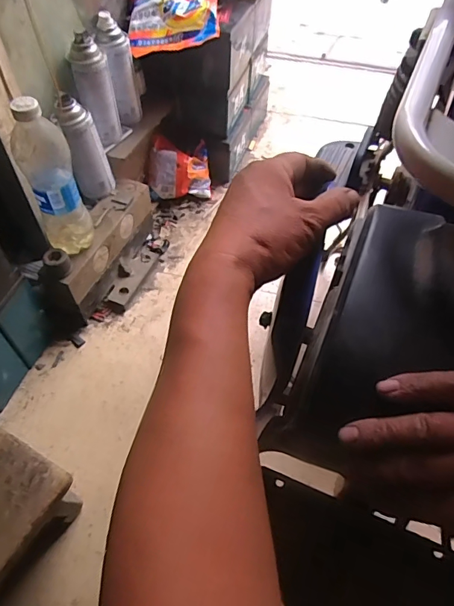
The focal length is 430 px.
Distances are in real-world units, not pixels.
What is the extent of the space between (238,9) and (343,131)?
42.2 centimetres

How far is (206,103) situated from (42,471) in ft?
2.34

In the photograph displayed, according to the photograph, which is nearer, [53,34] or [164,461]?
[164,461]

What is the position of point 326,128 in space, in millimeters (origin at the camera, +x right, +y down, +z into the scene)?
(255, -446, 1107)

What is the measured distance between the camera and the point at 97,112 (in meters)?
0.68

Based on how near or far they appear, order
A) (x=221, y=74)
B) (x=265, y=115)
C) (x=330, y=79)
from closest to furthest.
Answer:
(x=221, y=74) < (x=265, y=115) < (x=330, y=79)

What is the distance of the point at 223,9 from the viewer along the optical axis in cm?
78.4

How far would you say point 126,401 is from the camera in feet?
2.13

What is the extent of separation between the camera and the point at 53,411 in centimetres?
64.0

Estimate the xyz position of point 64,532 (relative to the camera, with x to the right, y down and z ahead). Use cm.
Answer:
(-20.6, 29.0, 54.7)

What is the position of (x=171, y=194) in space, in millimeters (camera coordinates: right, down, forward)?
(-113, -221, 880)

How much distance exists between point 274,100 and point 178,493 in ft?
3.75

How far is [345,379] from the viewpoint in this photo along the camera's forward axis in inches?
11.29

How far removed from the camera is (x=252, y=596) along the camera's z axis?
0.18 metres

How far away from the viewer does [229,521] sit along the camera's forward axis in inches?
7.67

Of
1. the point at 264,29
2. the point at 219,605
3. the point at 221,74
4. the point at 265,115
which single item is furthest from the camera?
the point at 265,115

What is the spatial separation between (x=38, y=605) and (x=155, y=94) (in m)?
0.82

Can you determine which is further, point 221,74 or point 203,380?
point 221,74

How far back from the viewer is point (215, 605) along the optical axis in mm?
170

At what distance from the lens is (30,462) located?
0.46 meters

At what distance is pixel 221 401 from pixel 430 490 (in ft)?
0.44

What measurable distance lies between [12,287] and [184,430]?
1.518 ft

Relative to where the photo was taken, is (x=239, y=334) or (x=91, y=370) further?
(x=91, y=370)
